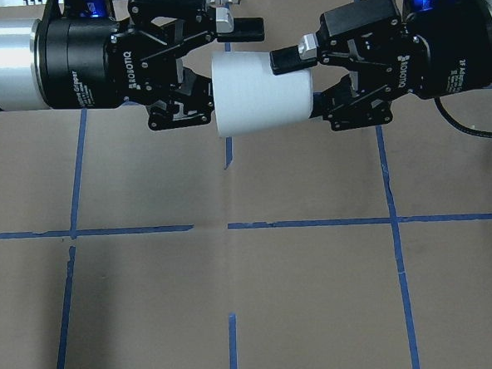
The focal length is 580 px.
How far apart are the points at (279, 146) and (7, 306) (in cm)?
48.6
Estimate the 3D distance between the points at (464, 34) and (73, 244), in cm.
61.8
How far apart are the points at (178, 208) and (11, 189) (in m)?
0.275
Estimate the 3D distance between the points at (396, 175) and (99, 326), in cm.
50.5
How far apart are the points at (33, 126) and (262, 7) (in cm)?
46.2
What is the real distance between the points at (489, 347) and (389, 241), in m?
0.197
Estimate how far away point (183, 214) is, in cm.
89.7
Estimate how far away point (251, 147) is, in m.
0.943
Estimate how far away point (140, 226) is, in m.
0.895
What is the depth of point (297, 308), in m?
0.828
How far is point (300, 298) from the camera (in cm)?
83.3
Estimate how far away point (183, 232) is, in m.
0.887
